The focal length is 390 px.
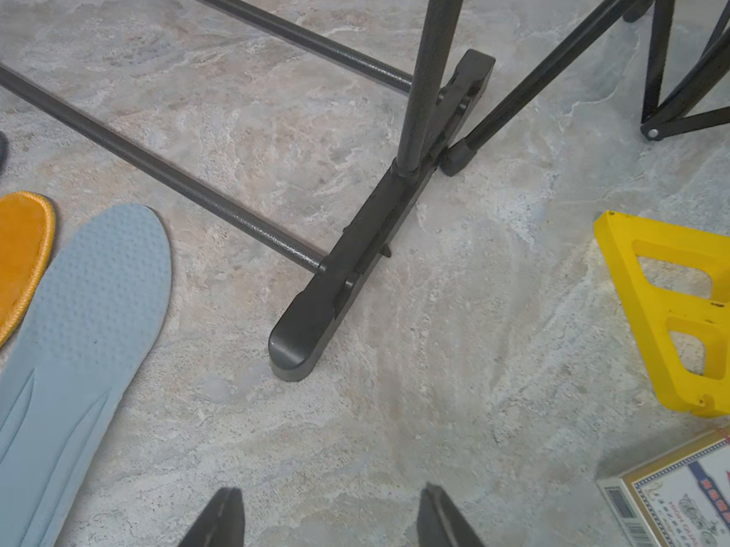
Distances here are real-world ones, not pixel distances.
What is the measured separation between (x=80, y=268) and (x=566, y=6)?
540 mm

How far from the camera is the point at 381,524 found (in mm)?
206

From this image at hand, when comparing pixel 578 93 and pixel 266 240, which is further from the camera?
pixel 578 93

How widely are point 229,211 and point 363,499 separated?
190 mm

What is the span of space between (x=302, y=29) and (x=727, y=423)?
0.440 meters

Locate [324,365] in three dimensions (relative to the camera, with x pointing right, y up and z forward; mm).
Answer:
(-27, -54, 240)

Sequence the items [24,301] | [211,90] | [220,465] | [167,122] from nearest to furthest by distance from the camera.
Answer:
[220,465]
[24,301]
[167,122]
[211,90]

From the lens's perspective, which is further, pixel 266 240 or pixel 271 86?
pixel 271 86

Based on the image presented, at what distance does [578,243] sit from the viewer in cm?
30.9

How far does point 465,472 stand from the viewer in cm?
22.4

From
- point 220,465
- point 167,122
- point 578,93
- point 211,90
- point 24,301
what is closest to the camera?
point 220,465

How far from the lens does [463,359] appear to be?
0.836 ft

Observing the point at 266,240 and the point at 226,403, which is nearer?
the point at 226,403

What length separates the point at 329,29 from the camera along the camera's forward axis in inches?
15.68

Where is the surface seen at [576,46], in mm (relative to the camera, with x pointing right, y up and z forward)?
(125, 127, 251)

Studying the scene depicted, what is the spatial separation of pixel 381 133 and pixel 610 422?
0.828ft

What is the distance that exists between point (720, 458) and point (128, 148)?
1.399ft

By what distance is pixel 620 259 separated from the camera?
29.0 centimetres

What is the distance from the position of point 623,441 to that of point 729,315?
0.112 meters

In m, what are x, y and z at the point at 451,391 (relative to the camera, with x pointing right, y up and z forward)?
(0.051, -0.068, 0.244)

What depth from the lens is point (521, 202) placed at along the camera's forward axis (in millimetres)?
321

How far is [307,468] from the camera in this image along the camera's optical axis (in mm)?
212

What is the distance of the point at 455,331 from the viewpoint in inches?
10.36
